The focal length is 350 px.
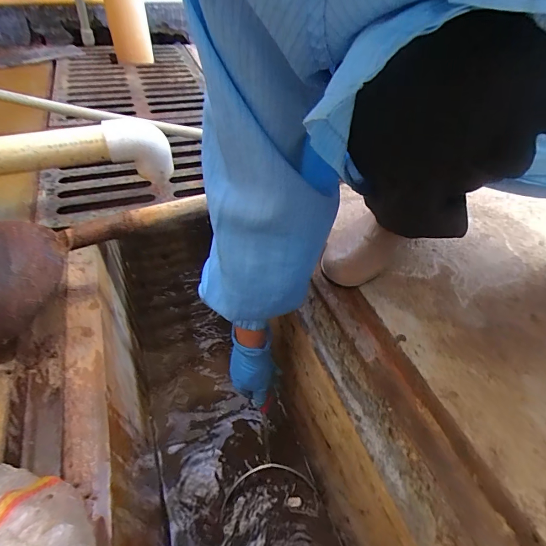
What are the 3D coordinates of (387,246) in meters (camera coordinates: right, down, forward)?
(0.158, -0.036, 0.489)

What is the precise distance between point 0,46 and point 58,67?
259 millimetres

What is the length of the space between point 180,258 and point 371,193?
0.62 metres

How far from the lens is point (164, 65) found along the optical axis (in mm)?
1104

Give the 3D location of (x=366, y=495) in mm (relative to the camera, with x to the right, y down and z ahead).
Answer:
(108, 259, 412)

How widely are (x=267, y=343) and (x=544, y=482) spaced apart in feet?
1.06

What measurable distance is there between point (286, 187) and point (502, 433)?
0.33 meters

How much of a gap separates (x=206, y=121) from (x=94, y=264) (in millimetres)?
350

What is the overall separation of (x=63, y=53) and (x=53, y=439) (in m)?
1.20

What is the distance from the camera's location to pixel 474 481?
35.8 centimetres

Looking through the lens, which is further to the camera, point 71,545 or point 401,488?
point 401,488

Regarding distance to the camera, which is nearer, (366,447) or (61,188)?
(366,447)

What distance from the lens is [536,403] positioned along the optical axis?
38.0cm

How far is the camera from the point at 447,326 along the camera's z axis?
1.451ft

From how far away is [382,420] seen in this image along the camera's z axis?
15.95 inches

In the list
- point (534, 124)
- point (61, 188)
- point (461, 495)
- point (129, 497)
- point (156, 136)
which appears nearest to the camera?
point (461, 495)

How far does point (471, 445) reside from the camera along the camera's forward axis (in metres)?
0.35

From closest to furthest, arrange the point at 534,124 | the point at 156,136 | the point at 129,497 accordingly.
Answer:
the point at 129,497 < the point at 534,124 < the point at 156,136

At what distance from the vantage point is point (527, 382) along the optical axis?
397mm

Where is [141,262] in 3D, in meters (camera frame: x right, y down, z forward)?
(-0.340, -0.027, 0.915)

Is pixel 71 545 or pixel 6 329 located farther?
pixel 6 329

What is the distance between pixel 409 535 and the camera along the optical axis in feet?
1.09

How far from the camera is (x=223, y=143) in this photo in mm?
289
